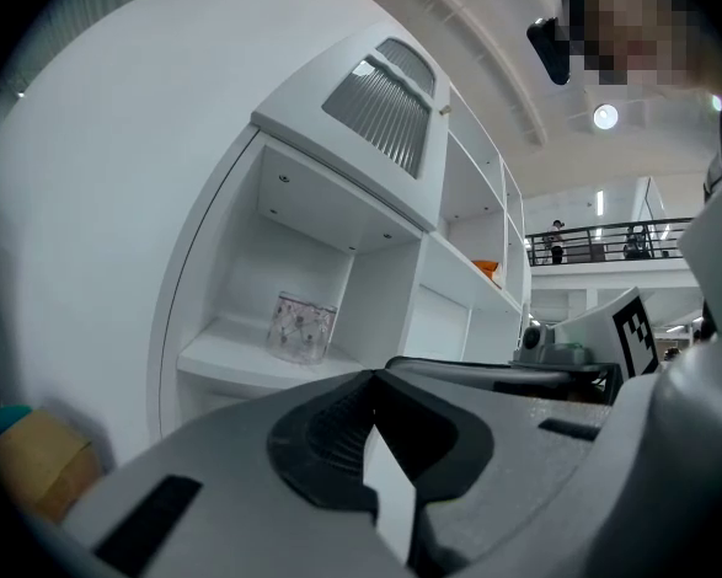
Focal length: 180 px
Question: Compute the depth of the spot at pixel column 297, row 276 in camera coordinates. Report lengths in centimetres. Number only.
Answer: 42.3

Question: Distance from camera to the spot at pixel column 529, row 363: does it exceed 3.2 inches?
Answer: yes

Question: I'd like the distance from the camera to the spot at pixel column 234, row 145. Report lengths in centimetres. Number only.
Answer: 14.4

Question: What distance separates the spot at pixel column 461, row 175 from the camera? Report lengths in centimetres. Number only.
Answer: 47.3

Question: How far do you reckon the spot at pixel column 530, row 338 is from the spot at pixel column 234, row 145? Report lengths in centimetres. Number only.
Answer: 33.5

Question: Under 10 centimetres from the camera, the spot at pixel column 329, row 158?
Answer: no

